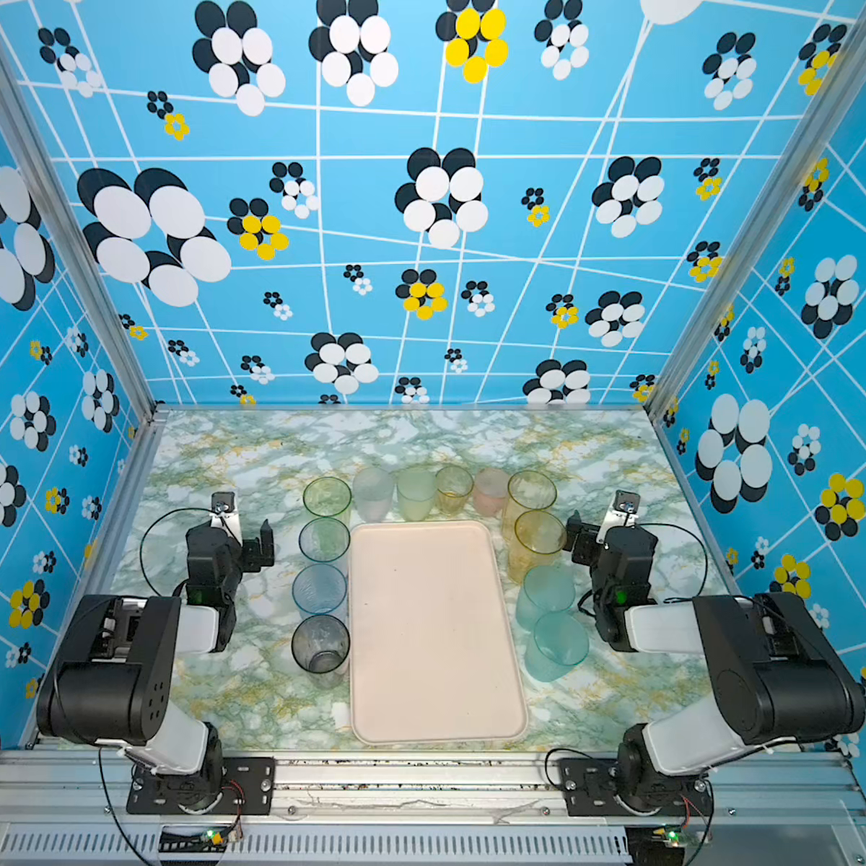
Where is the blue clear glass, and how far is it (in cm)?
(321, 587), 86.4 cm
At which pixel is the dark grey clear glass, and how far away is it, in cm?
(320, 650), 86.4 cm
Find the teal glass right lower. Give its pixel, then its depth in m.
(555, 649), 0.873 m
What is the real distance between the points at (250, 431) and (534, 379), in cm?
65.6
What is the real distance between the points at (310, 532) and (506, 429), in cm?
54.5
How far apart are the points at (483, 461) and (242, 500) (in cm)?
50.8
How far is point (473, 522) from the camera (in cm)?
102.9
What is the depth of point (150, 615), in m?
0.501
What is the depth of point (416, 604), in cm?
92.9
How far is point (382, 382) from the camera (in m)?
1.235
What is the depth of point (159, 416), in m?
1.252
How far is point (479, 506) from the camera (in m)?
1.035
